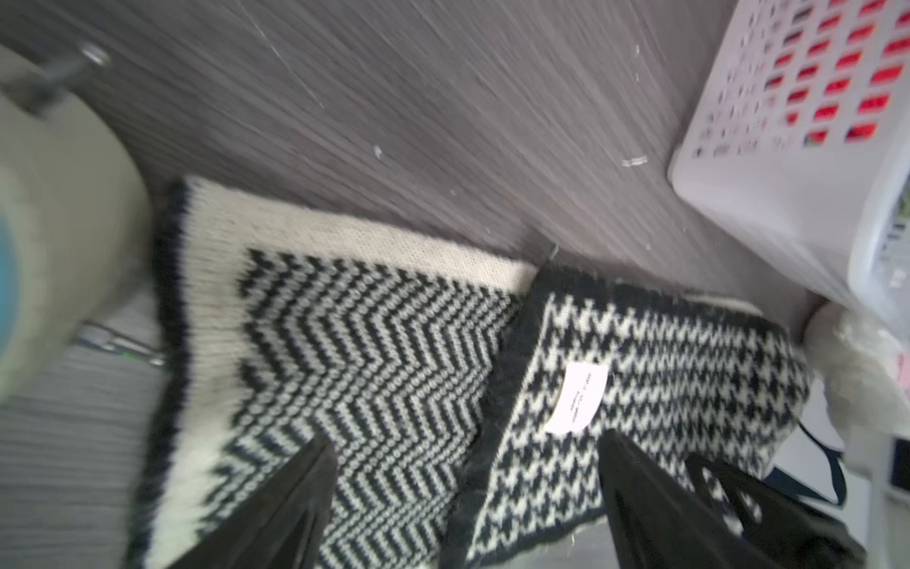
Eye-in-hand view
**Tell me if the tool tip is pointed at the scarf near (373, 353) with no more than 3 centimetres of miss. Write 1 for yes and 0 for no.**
0

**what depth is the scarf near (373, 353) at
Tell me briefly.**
Roughly 14.6 centimetres from the viewpoint.

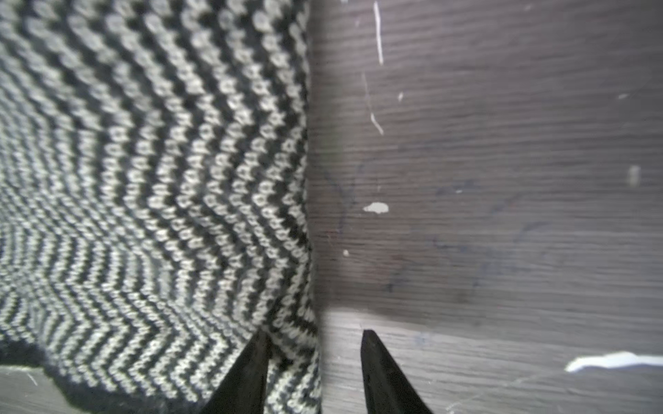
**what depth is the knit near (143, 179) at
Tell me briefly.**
Roughly 7.7 centimetres from the viewpoint.

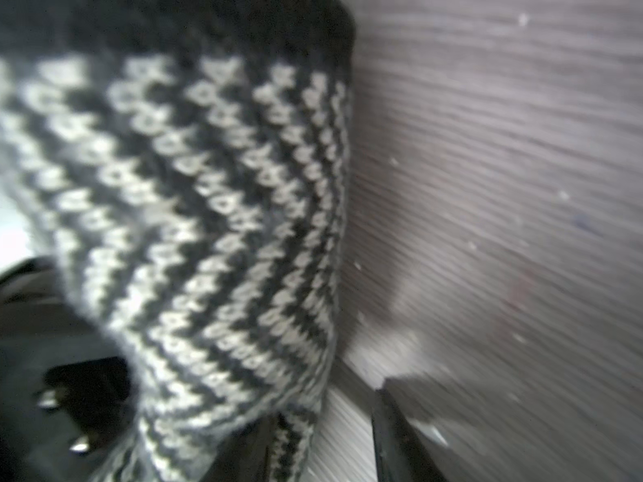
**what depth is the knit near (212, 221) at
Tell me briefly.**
Roughly 5.3 centimetres from the viewpoint.

